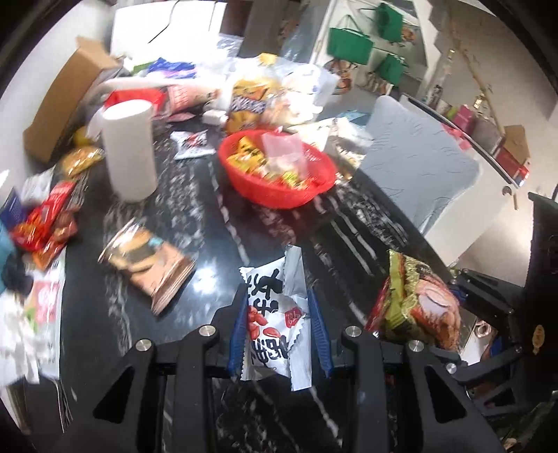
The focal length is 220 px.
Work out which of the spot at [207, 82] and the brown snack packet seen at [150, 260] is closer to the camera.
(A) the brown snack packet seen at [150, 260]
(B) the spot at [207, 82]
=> A
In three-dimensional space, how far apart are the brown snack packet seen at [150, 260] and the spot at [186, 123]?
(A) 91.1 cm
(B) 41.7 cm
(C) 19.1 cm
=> B
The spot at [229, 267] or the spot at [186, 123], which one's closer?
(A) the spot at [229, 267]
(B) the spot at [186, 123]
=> A
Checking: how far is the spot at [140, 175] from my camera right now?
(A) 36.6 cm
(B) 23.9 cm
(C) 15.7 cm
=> B
